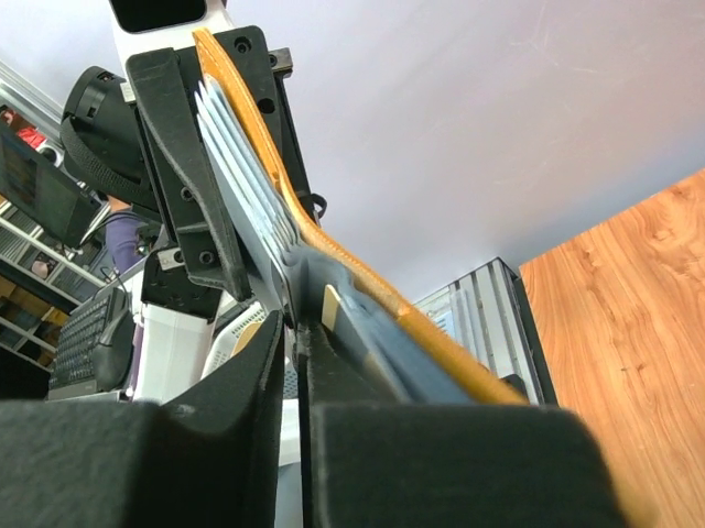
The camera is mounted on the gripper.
| Euclidean the point at 346,219–the point at 335,459 (centimeters) | 68 |
| distance from camera to the point at 335,459 (centimeters) | 3 |
| the point at 346,219 or the point at 337,65 in front | point at 337,65 |
| nearest pick (the point at 117,466, the point at 86,370) | point at 117,466 |
| depth reading for the point at 106,377 (centimeters) | 54 |
| true distance the point at 445,53 to the point at 117,466 (centimeters) | 59 |
